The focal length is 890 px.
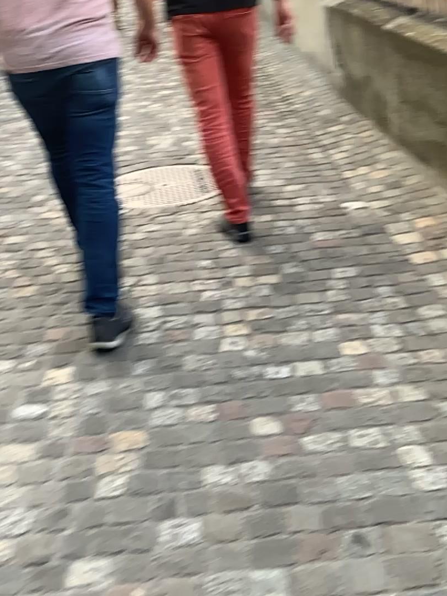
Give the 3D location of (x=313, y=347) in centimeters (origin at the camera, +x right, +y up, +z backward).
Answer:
(29, -16, -292)

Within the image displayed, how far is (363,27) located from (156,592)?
12.1 feet

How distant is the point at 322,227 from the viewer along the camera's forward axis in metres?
3.86

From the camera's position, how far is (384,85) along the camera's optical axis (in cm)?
462

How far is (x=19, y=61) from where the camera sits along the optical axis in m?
2.78

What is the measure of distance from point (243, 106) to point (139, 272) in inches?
33.9

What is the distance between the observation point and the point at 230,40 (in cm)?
359

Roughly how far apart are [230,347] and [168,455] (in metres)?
0.61

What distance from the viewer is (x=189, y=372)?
9.27 ft

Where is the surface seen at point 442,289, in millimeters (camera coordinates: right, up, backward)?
(780, 33, -3214)

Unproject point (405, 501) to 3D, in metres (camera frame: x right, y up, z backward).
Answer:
(0.43, -0.48, -2.20)

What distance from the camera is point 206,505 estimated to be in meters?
2.24

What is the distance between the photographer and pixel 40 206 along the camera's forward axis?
4395 mm

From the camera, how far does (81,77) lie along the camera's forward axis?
2803mm

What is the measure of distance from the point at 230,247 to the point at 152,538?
5.79 ft

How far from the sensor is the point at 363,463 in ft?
7.69
